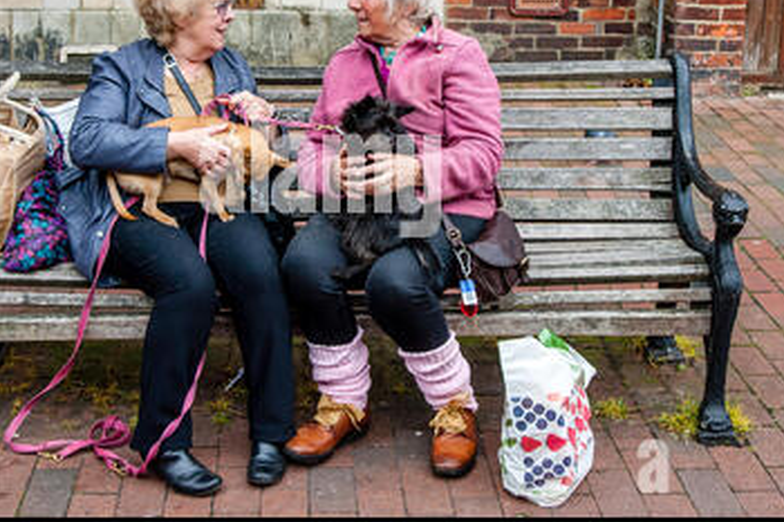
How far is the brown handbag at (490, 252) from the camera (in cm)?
353.7
